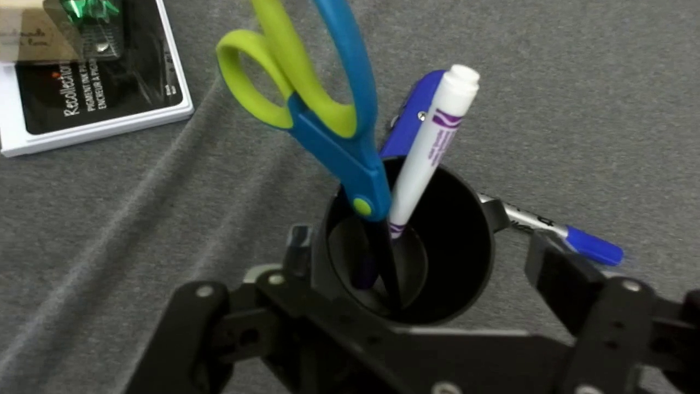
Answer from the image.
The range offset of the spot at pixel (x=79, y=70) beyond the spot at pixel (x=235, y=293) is 6.4 inches.
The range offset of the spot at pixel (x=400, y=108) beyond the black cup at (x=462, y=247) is 4.1 inches.
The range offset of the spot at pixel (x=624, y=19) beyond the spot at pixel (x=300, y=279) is 11.3 inches.
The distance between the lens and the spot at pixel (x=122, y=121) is 10.7 inches.
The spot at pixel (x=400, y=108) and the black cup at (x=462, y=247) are 5.8 inches apart.
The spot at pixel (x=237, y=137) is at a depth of 11.7 inches.
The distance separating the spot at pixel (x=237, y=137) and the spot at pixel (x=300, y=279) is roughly 8.0 inches.
